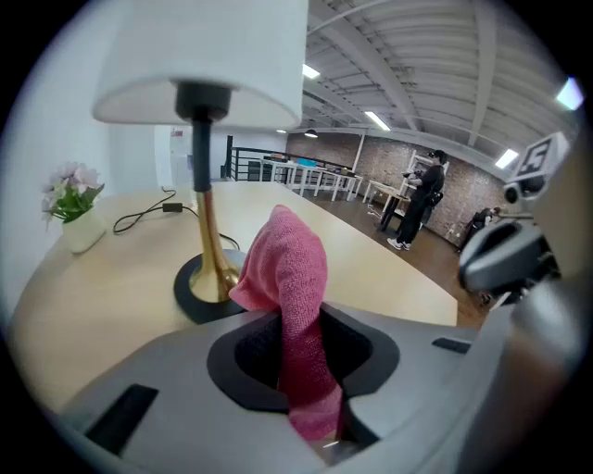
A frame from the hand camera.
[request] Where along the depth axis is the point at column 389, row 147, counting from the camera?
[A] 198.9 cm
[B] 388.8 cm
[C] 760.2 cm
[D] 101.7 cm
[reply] B
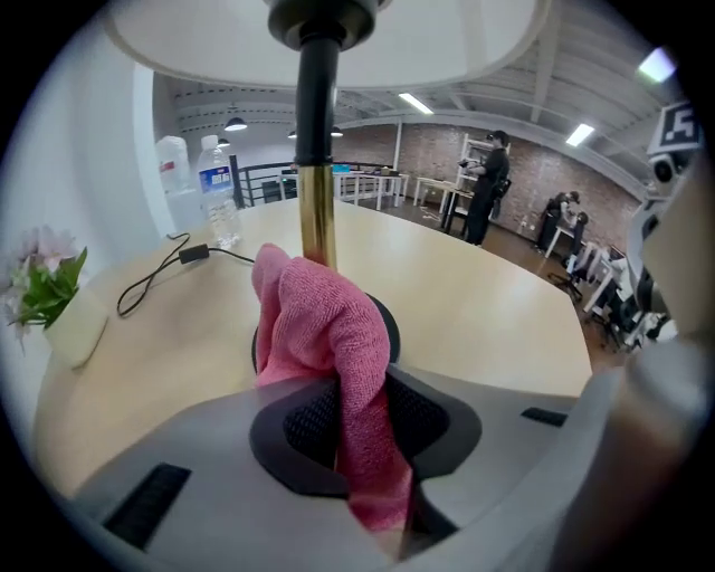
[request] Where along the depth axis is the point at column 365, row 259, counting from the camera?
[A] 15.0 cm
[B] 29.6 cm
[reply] B
